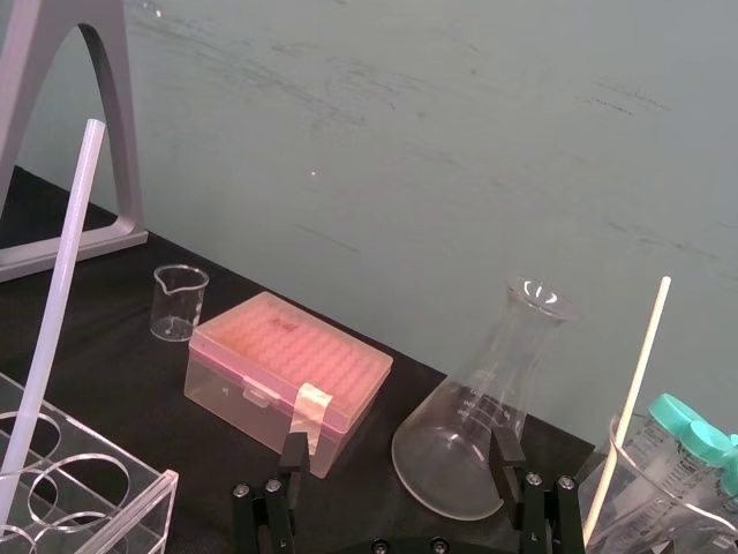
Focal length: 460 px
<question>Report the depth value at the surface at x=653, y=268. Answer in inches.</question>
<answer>22.9 inches or so.</answer>
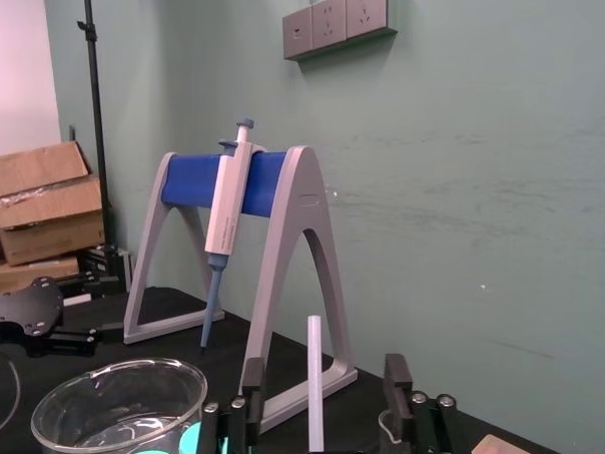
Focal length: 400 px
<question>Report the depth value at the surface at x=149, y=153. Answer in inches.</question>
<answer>57.4 inches or so.</answer>
